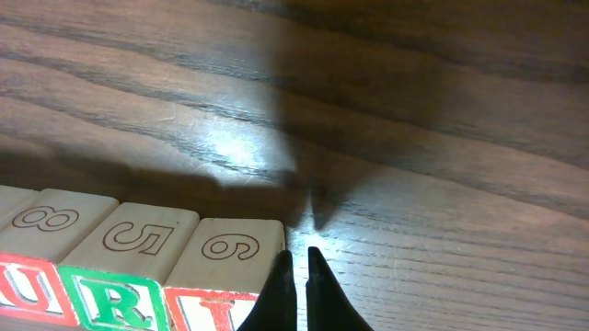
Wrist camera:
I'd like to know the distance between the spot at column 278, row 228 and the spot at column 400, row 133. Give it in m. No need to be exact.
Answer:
0.05m.
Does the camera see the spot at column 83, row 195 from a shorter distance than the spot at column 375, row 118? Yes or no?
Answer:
No.
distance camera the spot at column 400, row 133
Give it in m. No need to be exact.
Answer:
0.08m.
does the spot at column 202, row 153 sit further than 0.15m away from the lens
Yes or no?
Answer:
No.
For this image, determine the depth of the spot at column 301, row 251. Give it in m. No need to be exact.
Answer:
0.11m.
